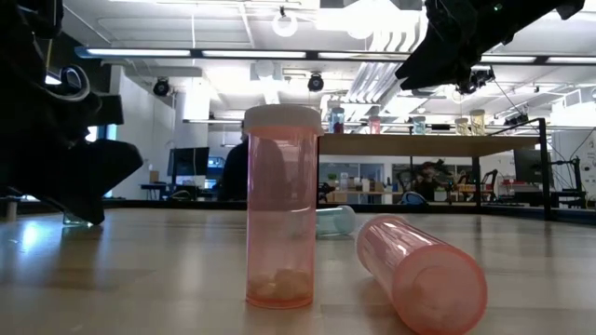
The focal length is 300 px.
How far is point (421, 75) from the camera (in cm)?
46.0
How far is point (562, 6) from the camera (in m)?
0.373
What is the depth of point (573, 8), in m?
0.361
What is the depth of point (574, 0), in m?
0.359
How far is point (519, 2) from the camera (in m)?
0.368
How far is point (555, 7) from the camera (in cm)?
37.8
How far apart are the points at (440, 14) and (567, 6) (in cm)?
14.3
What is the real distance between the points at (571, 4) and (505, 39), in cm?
7.0
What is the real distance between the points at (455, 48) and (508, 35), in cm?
7.8
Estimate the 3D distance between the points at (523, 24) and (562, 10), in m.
0.048
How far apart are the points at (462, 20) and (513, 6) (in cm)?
9.6
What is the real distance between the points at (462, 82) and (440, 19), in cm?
10.1
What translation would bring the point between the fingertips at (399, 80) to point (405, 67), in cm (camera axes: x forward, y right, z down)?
-3.0, -0.2, -1.0
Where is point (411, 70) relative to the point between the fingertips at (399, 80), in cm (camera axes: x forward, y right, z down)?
-3.5, 0.4, -0.4
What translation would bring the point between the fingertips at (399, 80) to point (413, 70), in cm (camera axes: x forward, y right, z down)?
-3.7, 0.7, -0.3
